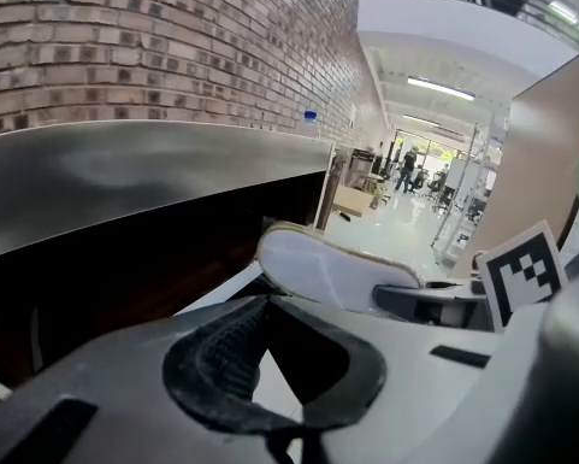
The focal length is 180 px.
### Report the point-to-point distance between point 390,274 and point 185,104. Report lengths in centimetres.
75.9 centimeters

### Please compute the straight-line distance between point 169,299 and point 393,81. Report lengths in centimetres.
499.6 centimeters

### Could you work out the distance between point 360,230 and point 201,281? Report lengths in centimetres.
269.7 centimeters

